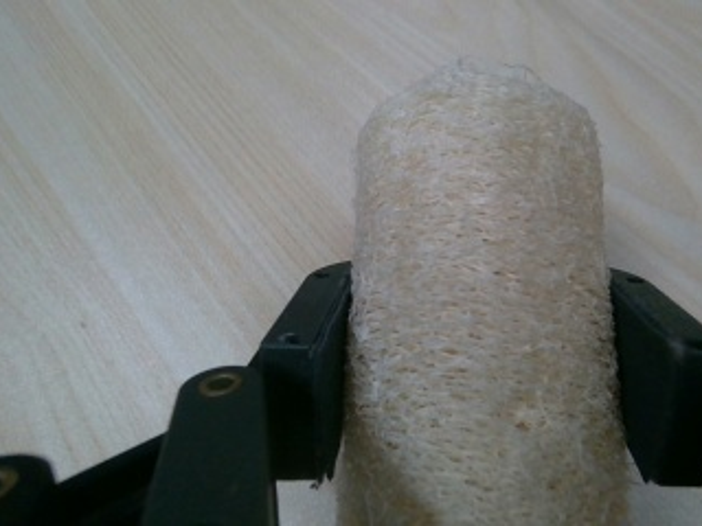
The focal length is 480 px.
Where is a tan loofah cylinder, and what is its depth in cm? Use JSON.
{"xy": [485, 432], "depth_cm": 5.7}
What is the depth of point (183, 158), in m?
0.133
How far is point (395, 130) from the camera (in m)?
0.072
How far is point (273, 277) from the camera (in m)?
0.121
